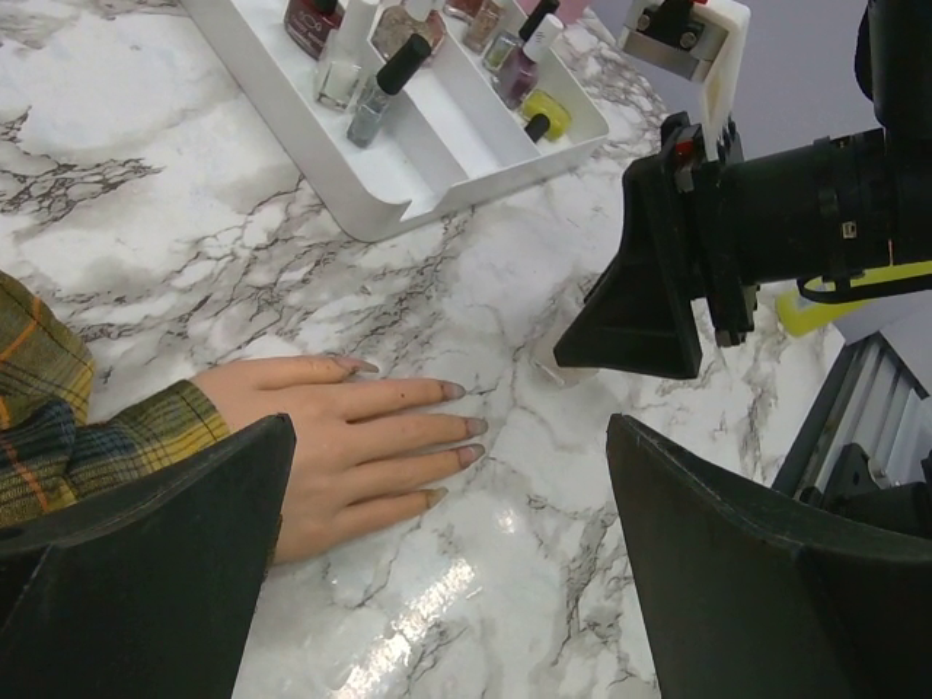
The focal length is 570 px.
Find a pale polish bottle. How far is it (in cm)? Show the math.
Location: (338, 79)
Edge pixels: (324, 48), (361, 55)
Size in the image = sqrt((361 - 324)**2 + (55 - 48)**2) = 38 px
Physical size ~ 2.2 cm
Distance from the camera = focal length * physical size / size in the image = 570 * 2.2 / 38 = 33.0 cm
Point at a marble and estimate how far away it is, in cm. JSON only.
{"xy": [163, 222], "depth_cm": 27.3}
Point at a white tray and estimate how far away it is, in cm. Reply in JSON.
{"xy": [402, 171], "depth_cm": 36.9}
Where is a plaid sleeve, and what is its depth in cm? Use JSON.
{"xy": [60, 459], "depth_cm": 17.2}
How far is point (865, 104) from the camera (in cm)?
55.6
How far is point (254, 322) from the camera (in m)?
0.28
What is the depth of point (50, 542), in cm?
7.1
